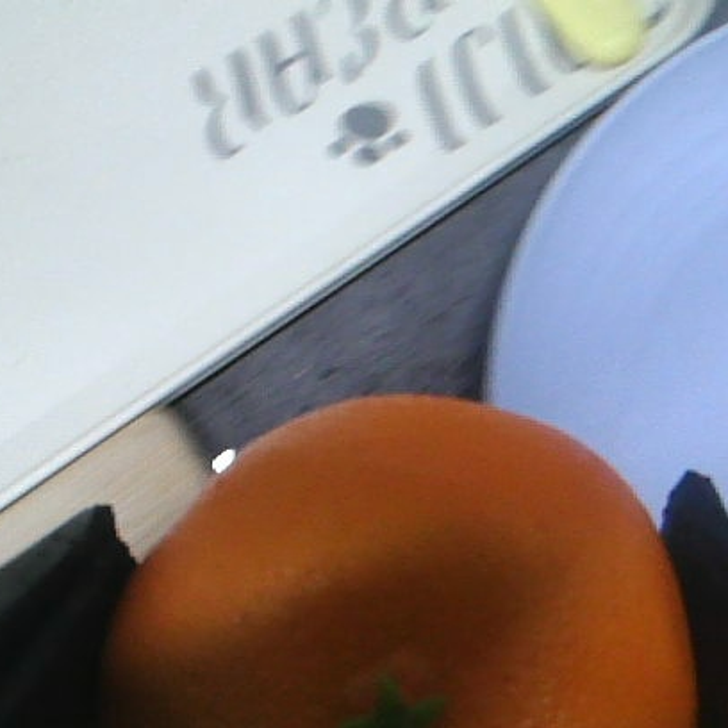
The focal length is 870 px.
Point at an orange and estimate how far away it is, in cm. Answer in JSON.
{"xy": [405, 641], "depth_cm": 8.9}
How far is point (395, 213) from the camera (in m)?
0.23
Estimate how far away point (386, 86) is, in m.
0.25
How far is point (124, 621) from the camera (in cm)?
10.0
